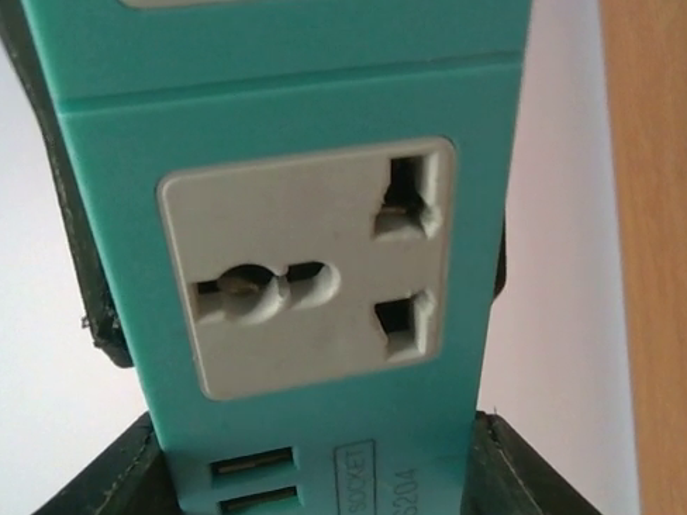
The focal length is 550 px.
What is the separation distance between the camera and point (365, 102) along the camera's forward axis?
0.197ft

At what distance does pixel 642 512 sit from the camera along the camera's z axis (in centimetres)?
50.2

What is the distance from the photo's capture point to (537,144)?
2.183ft

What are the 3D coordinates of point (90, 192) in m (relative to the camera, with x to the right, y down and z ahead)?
(-0.028, -0.007, 0.059)

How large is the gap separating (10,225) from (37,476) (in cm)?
27.1

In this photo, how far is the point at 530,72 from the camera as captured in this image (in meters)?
0.693

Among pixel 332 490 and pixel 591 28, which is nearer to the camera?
pixel 332 490

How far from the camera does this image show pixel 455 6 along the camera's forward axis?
0.188ft

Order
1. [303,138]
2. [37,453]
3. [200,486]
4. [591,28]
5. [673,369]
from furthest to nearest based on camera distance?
1. [591,28]
2. [37,453]
3. [673,369]
4. [200,486]
5. [303,138]

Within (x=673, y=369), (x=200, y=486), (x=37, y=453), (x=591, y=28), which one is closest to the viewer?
(x=200, y=486)

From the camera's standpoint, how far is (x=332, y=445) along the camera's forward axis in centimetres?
8.6

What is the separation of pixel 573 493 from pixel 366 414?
2.9cm

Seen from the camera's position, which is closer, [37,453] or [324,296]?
[324,296]

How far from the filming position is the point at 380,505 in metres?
0.096

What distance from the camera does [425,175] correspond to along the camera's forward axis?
0.068 metres

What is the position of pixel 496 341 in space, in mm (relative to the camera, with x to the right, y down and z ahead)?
(163, 89, 598)

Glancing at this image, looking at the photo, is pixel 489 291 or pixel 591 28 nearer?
pixel 489 291

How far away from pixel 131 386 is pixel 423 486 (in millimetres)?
526

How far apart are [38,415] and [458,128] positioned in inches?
24.05

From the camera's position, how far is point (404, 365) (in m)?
0.080

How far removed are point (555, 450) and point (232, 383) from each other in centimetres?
57.2

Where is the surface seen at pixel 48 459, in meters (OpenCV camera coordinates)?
(-0.296, 0.203, 0.539)

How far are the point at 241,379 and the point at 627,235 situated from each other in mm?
566
